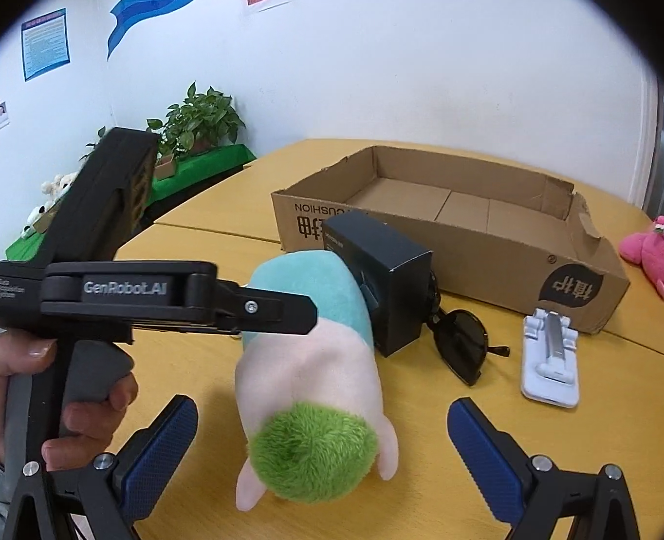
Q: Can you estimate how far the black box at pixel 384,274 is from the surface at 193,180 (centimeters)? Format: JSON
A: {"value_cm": 121.1}
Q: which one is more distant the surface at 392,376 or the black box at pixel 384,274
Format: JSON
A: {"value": "surface at 392,376"}
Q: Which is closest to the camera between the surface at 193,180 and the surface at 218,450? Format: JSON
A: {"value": "surface at 218,450"}
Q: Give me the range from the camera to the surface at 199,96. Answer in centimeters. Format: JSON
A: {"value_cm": 115.5}
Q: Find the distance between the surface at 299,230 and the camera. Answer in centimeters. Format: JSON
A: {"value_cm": 35.7}
